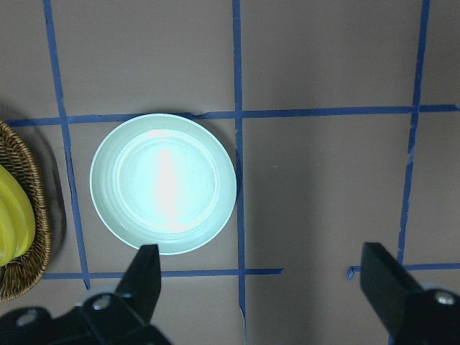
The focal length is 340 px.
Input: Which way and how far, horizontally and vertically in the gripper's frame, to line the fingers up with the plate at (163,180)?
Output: It's 11.9 cm left and 3.7 cm down in the gripper's frame.
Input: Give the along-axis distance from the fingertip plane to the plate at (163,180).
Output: Roughly 30.5 cm ahead of the tips.
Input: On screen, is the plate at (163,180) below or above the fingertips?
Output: In the photo, the plate at (163,180) is above the fingertips.
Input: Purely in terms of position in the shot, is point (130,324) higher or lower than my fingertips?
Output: Point (130,324) is lower in the shot.
